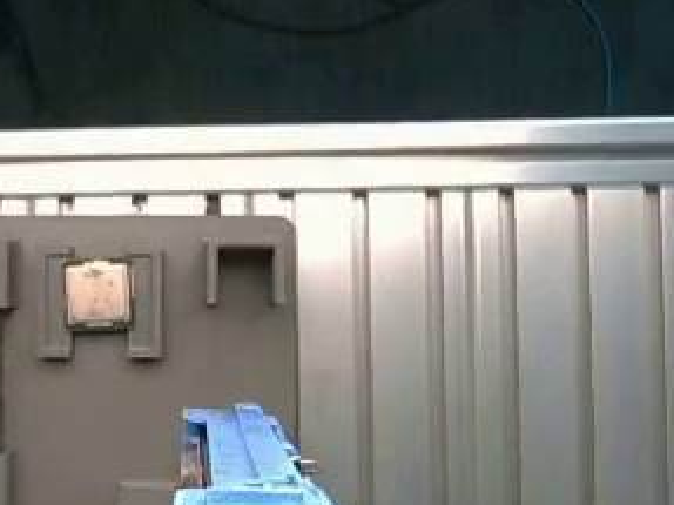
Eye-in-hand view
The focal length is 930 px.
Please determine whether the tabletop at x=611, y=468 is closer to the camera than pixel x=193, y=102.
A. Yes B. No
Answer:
A.
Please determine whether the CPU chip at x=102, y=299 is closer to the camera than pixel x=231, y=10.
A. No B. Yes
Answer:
B.
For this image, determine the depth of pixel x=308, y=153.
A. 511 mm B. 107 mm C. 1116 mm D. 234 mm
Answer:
A.
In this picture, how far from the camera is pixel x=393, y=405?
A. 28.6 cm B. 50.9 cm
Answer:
B.
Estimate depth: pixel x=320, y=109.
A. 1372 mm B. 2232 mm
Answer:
A.
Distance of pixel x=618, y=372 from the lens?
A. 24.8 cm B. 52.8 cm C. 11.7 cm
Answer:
B.
